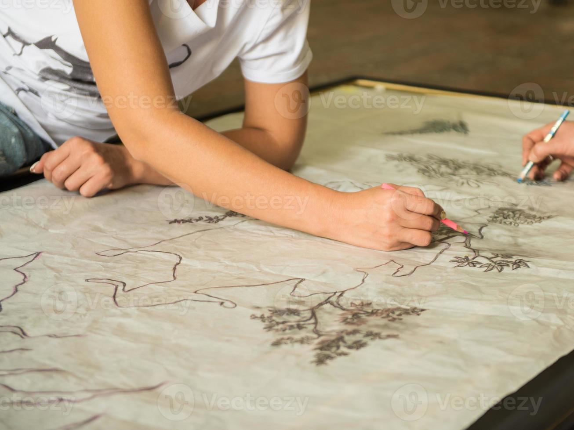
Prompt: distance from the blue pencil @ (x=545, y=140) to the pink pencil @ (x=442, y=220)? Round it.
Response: 0.3 m.

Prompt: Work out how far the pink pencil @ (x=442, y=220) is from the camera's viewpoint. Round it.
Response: 1.1 m.

